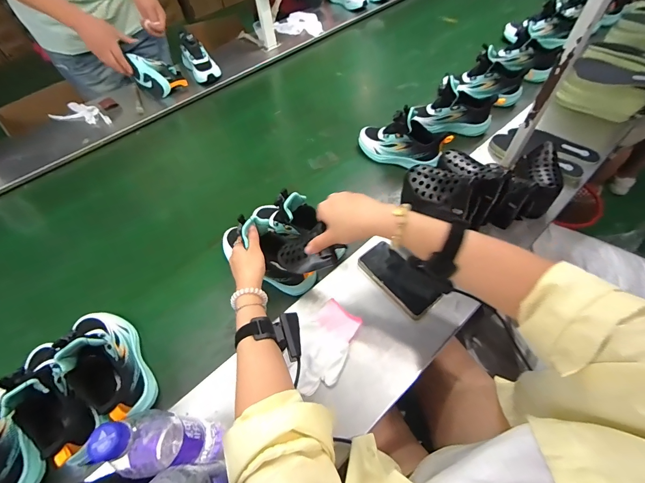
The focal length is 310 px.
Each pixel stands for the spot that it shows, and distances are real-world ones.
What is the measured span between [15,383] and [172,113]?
874 millimetres

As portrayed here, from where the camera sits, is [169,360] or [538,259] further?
[169,360]

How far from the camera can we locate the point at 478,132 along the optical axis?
2.867ft

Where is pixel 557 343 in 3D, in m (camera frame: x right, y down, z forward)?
(0.239, 0.104, 0.314)

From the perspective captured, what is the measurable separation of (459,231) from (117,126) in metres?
1.076

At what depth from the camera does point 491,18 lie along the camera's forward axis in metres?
1.303

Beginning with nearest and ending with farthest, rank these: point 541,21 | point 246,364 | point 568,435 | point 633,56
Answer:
point 568,435 → point 246,364 → point 633,56 → point 541,21

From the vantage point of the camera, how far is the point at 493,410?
59.1cm

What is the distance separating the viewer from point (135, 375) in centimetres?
48.8

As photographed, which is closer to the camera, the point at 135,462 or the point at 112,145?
the point at 135,462

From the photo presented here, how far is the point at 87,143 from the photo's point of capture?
922 mm

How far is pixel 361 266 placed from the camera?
618 mm

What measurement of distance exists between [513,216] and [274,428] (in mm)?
612

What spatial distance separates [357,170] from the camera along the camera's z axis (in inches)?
32.65

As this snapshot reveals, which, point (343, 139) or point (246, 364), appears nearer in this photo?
point (246, 364)

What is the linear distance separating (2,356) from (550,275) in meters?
0.933

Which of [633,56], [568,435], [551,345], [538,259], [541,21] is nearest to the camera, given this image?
[568,435]

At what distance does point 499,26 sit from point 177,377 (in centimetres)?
164.6

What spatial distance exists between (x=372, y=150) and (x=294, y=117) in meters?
0.384

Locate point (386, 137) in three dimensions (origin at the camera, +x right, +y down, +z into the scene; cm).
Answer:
(16.4, -26.4, 78.5)

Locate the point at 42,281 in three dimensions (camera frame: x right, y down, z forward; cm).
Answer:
(-62.2, 8.9, 68.5)

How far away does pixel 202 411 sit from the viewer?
1.591 feet

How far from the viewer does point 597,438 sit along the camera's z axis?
23.9 centimetres
